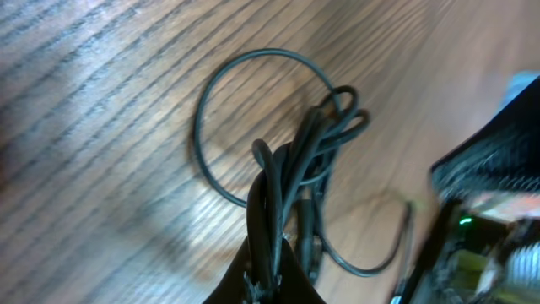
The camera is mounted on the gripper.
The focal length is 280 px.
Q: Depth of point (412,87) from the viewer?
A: The camera is 28.7 cm from point (412,87).
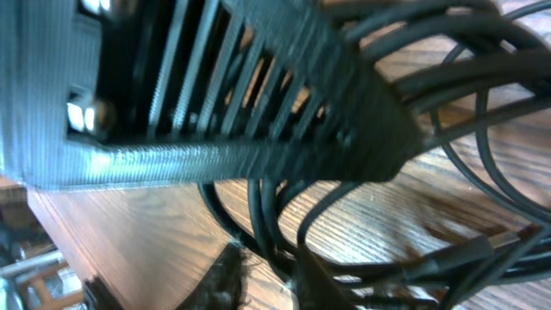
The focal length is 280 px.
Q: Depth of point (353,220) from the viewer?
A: The camera is 17.3 cm from point (353,220).
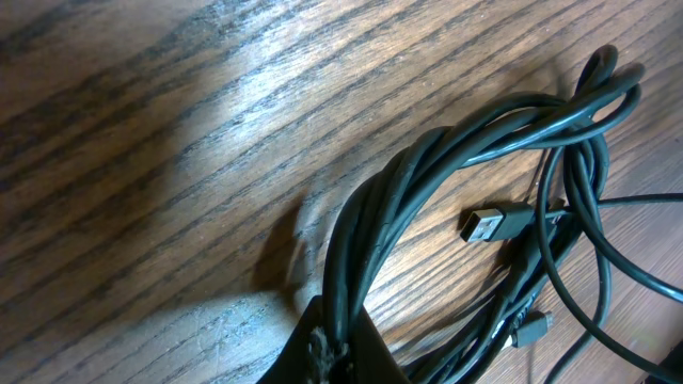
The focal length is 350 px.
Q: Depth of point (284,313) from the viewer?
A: The camera is 10.4 cm from point (284,313).
